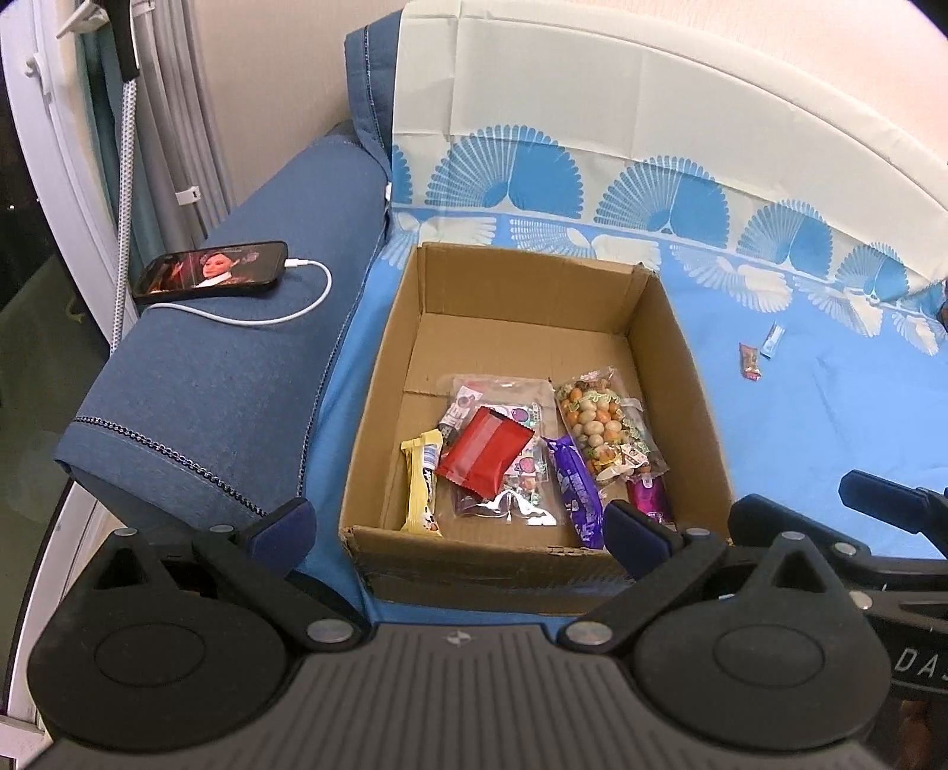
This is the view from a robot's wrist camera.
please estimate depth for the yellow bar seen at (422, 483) 14.0 in
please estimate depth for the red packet 14.8 in
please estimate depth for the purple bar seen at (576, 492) 14.2 in
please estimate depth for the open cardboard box 14.3 in
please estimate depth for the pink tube 14.9 in
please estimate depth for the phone 14.2 in
